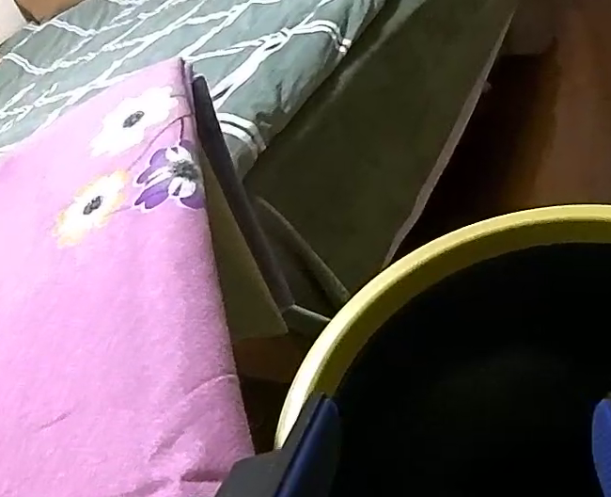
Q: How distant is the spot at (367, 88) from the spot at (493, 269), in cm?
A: 73.3 centimetres.
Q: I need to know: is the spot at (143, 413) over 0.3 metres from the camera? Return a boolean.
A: False
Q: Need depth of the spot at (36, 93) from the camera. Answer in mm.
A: 1698 millimetres.
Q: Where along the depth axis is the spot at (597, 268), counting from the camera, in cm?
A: 25.5 centimetres.
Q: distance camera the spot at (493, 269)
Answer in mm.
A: 273 millimetres.
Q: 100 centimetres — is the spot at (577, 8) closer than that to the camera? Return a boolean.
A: False
